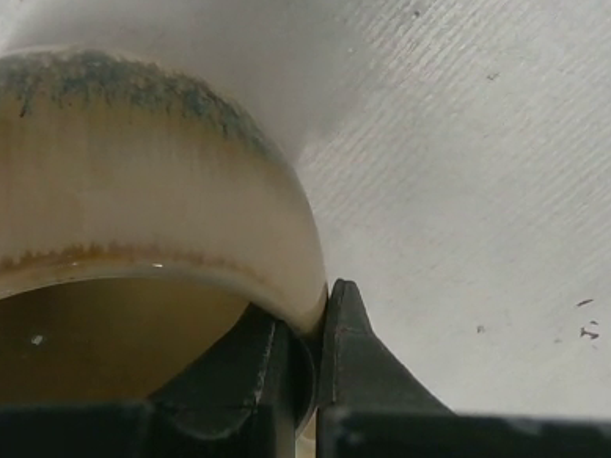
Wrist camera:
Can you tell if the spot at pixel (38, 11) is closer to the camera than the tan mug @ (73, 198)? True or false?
False.
